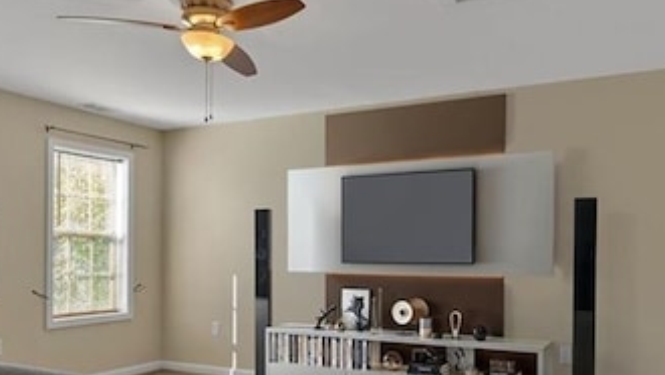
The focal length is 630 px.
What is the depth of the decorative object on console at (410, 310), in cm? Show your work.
Opposite edges: (389, 312), (430, 312)
Actual size ≈ 34.3 cm
Size in the image = 430 - 389 = 41 px
Depth = focal length × actual size / size in the image = 630 × 34.3 / 41 = 527.0 cm
